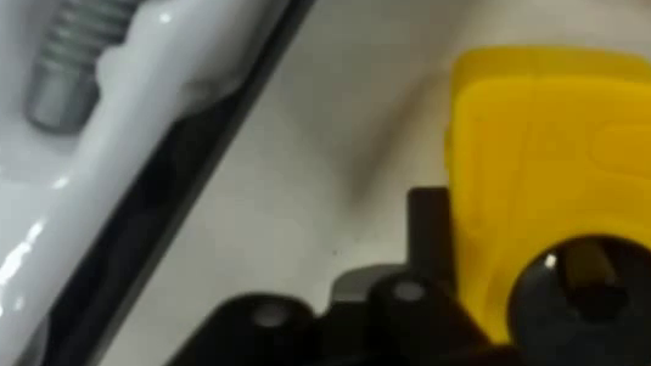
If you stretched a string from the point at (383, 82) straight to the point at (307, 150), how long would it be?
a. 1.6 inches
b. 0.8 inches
b
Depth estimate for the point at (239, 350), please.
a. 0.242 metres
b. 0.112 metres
b
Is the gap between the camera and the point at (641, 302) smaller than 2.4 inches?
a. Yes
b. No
b
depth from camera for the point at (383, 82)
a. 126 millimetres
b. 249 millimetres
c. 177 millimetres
c
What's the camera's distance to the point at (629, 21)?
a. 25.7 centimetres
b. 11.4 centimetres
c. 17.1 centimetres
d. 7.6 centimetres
c
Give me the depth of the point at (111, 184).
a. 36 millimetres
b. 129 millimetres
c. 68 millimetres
b
